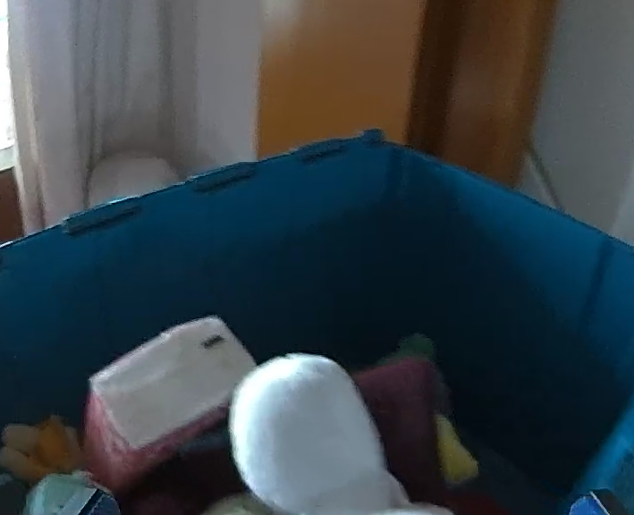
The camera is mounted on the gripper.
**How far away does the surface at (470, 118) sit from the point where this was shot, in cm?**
66.6

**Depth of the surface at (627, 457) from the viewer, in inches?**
8.7

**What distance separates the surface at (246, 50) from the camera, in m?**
1.153

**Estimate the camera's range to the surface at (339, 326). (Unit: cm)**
64.5

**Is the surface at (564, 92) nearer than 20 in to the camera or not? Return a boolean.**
false

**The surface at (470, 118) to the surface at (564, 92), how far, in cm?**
13.7

